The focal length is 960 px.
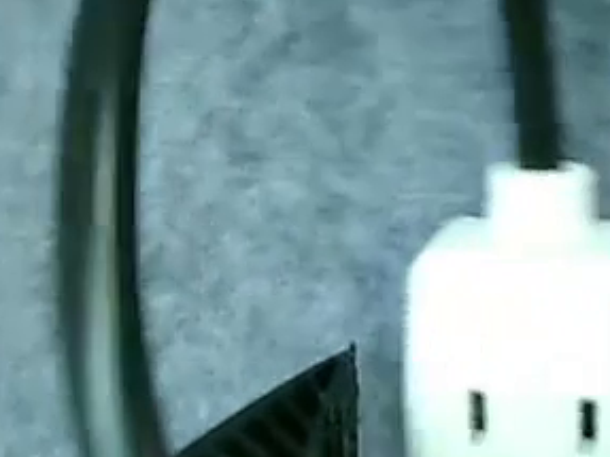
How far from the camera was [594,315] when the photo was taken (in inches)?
3.87

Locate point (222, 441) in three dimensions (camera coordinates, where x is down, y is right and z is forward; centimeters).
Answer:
(2.3, -0.9, 10.7)

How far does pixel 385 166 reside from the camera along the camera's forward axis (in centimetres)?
11.9

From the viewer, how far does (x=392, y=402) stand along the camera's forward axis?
128 millimetres

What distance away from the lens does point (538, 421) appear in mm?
102

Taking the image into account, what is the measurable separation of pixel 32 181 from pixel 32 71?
0.015m

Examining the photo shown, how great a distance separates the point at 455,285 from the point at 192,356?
4.6 centimetres

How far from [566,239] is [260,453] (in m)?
0.041

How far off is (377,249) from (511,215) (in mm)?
26

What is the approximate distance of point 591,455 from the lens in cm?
10.1

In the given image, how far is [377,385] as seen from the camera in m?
0.128

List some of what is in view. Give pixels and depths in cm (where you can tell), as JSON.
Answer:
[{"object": "looping black cord", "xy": [105, 202]}, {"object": "white outlet socket", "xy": [538, 332], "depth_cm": 10.0}]

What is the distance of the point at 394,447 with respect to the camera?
0.429ft

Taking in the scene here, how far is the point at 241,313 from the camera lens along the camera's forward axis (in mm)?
130

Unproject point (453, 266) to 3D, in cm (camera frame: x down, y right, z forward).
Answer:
(0.4, 1.6, 10.2)
